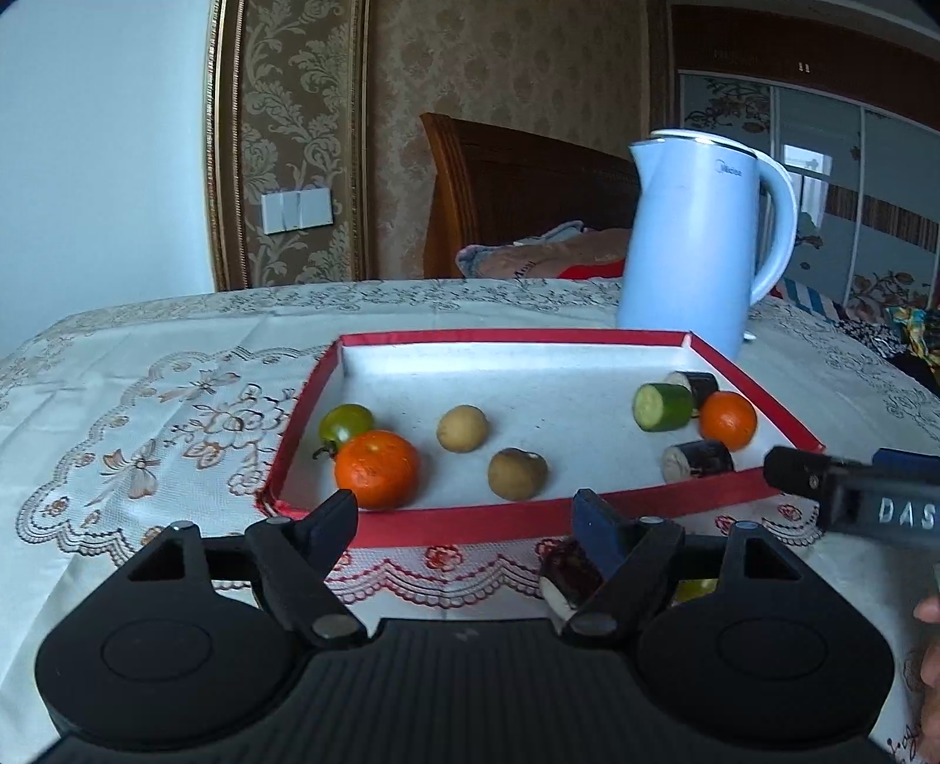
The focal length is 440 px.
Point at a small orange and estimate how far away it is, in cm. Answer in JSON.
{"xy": [376, 465], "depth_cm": 20.5}
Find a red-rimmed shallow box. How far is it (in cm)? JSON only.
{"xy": [553, 394], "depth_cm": 32.5}
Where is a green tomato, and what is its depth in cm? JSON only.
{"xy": [347, 420], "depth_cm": 24.0}
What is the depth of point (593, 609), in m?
0.06
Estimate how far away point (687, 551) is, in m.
0.09
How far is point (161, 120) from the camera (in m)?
0.60
